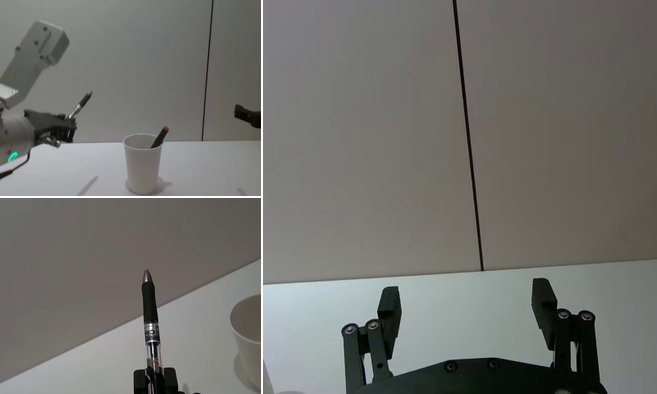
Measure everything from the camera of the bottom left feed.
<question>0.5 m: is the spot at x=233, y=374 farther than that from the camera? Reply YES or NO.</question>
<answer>NO</answer>
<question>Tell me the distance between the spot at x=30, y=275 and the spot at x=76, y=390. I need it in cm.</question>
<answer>22.1 cm</answer>
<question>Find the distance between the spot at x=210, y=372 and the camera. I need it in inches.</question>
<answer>13.9 in</answer>
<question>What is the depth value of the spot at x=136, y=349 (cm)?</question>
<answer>44.2 cm</answer>
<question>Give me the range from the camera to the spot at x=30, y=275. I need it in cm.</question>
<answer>45.6 cm</answer>
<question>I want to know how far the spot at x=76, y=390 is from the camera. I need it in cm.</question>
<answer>40.8 cm</answer>
